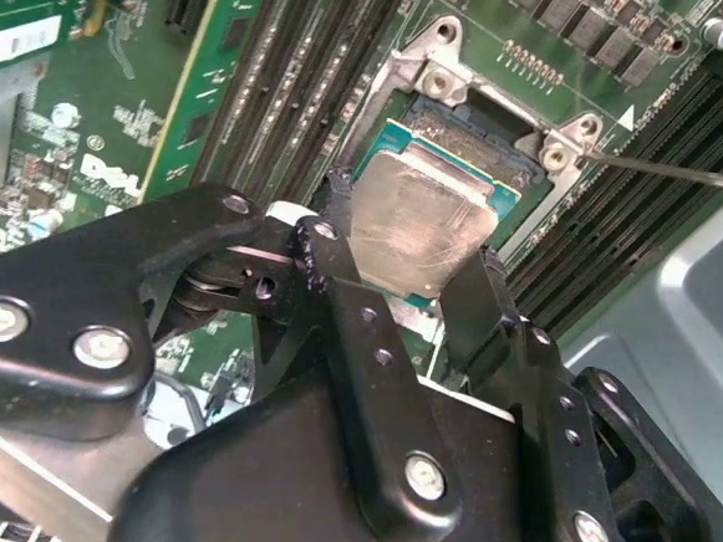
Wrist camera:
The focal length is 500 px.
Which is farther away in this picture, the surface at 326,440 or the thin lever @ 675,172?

thin lever @ 675,172

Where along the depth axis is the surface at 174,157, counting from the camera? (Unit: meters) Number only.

0.144

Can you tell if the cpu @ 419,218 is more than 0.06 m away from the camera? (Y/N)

Y.

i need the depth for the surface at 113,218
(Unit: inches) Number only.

3.3

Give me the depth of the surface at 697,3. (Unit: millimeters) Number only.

135

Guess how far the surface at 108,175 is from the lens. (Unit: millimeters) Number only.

174

